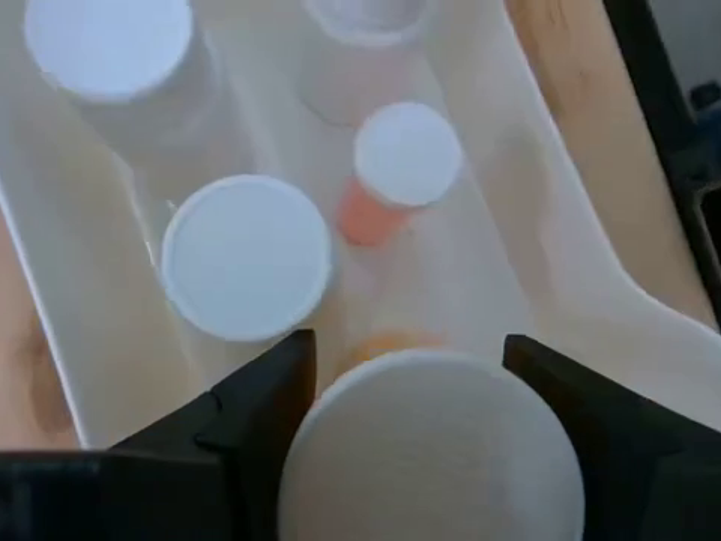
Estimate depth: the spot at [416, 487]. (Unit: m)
0.065 m
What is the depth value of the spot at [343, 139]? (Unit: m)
0.186 m
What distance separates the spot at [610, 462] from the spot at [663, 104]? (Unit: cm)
19.9 cm
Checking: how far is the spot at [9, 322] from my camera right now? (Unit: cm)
16.5 cm
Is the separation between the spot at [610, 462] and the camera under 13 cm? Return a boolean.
True
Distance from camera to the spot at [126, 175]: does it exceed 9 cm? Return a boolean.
True
